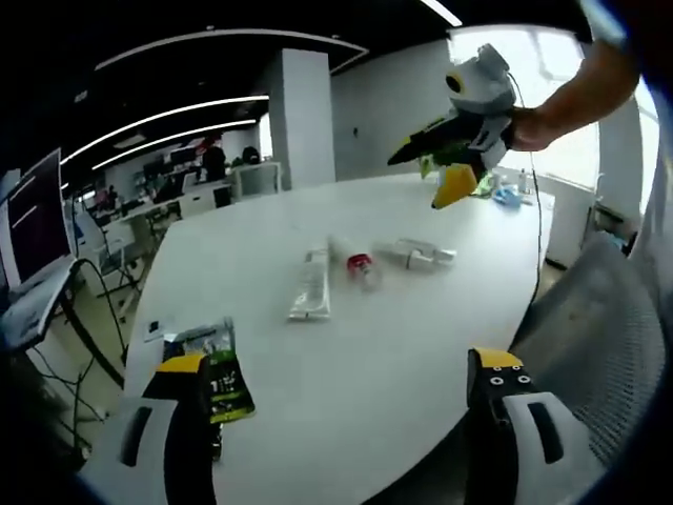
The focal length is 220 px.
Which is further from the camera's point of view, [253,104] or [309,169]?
[253,104]

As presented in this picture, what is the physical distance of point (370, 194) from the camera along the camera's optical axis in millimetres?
970

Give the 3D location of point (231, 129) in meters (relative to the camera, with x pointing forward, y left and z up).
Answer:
(4.390, 2.668, 2.997)

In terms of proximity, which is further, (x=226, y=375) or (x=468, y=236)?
(x=468, y=236)

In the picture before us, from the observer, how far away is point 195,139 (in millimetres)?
3941

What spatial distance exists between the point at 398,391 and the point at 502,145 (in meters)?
0.267

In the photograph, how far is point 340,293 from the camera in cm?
33.0

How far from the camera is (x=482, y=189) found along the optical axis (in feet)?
3.179

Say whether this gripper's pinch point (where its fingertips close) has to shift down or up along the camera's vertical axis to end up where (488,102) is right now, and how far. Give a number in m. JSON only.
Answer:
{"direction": "up", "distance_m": 0.197}

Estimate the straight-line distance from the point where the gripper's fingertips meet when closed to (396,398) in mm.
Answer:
111

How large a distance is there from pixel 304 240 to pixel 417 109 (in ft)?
9.263

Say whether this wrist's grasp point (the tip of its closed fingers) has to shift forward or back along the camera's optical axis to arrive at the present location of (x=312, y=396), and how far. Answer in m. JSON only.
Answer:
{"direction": "forward", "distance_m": 0.055}

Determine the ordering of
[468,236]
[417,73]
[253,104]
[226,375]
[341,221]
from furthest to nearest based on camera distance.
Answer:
[253,104] > [417,73] > [341,221] > [468,236] > [226,375]

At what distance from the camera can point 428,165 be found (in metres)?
1.102

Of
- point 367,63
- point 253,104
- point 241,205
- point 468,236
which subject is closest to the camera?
point 468,236

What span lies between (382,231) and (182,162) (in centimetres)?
498.7

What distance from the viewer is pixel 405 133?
2.637 m

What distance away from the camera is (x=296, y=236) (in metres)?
0.550

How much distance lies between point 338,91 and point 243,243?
13.108 feet

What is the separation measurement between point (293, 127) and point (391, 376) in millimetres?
3012

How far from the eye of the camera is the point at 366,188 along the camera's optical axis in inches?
43.13

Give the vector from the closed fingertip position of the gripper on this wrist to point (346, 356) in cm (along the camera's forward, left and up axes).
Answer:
(10.0, -0.9, -6.2)

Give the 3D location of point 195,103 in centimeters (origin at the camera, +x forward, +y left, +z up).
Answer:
(308.7, 301.5, 307.5)

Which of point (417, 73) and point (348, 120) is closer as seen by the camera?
point (417, 73)

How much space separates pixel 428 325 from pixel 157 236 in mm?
4130

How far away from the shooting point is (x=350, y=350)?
0.756 ft

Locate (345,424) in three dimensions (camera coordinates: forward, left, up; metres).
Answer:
(0.151, -0.004, -0.148)
